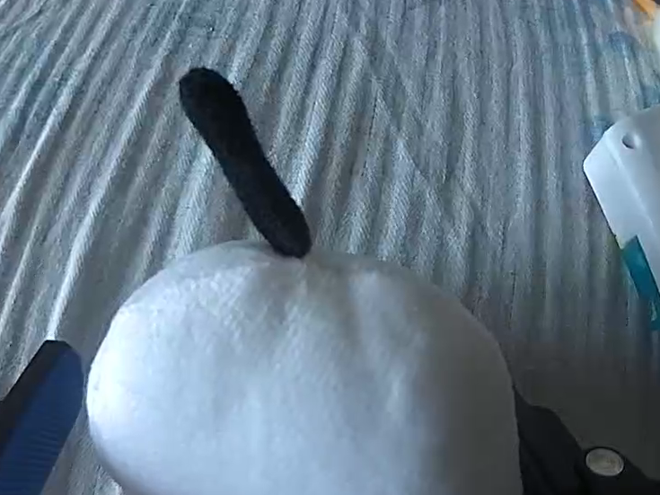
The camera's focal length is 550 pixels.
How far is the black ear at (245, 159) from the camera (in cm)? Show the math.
Physical size ≈ 3.4 cm
Opposite edges: (190, 68), (304, 257)
Size in the image = sqrt((304 - 190)^2 + (257 - 68)^2) = 221 px
Depth = focal length * physical size / size in the image = 550 * 3.4 / 221 = 8.5 cm
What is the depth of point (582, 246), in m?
0.13
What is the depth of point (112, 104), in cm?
16.2
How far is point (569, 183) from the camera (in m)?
0.14
